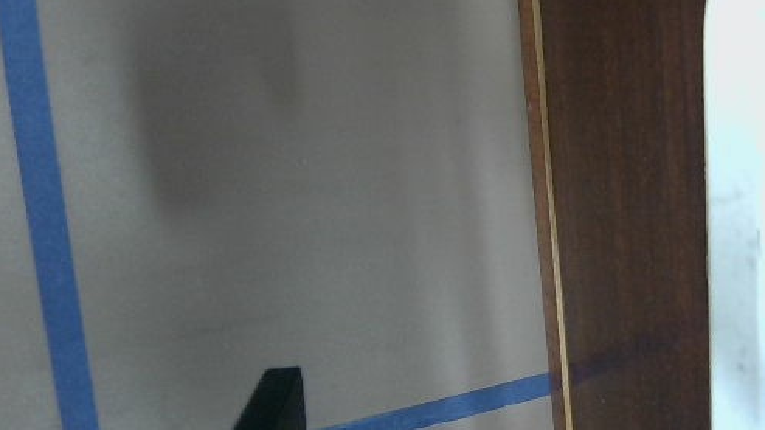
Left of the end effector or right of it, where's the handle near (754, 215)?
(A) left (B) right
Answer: B
